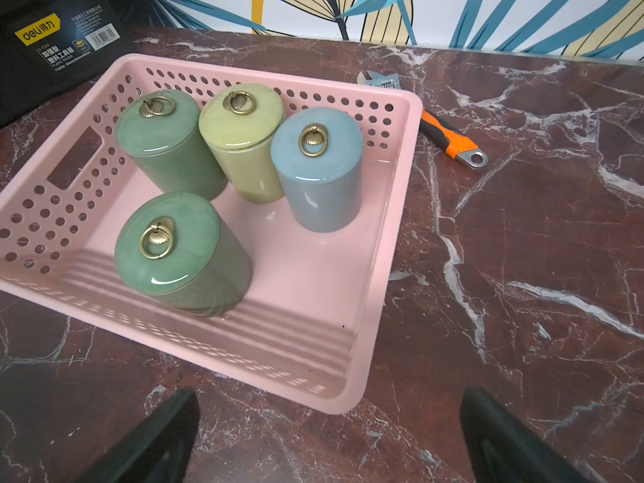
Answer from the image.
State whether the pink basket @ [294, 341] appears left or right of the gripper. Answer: left
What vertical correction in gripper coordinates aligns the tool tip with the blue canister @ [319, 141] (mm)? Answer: Shift 56 millimetres up.
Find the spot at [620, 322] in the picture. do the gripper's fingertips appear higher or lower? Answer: The gripper's fingertips are lower in the picture.
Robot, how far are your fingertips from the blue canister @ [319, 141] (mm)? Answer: roughly 181 millimetres
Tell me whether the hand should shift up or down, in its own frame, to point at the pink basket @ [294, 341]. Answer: The gripper should go down.
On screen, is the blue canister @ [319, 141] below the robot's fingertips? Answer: No.
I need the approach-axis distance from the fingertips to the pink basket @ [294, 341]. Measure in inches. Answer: 5 inches from the fingertips.
